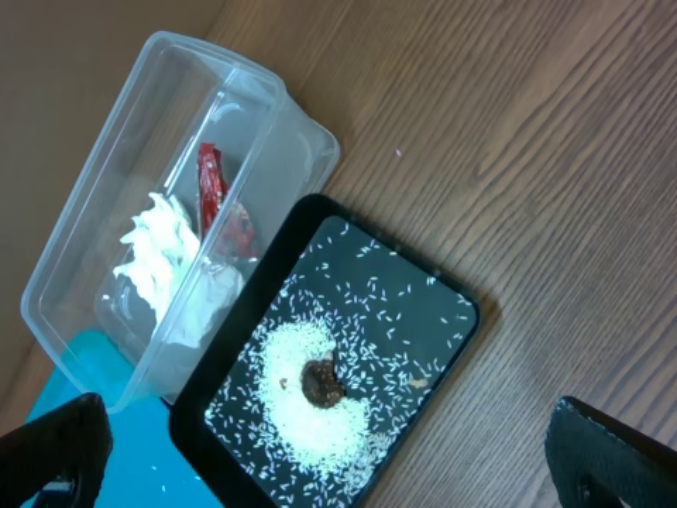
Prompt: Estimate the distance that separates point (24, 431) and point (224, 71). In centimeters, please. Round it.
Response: 42 centimeters

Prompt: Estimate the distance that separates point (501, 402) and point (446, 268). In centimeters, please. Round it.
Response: 11 centimeters

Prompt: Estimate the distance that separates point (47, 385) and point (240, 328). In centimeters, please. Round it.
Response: 30 centimeters

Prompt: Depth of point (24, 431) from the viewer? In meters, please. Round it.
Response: 0.07 meters

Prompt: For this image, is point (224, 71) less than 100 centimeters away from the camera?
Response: Yes

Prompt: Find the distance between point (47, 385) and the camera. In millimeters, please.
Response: 551 millimeters

